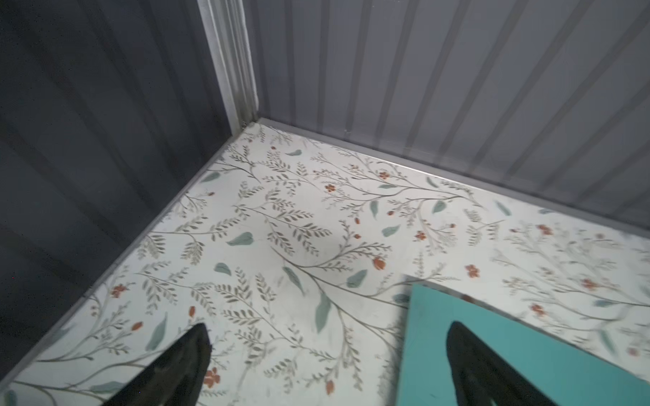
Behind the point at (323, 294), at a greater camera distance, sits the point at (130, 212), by 54 millimetres.
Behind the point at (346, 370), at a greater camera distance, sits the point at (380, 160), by 178 millimetres.
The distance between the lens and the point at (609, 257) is 323 millimetres.
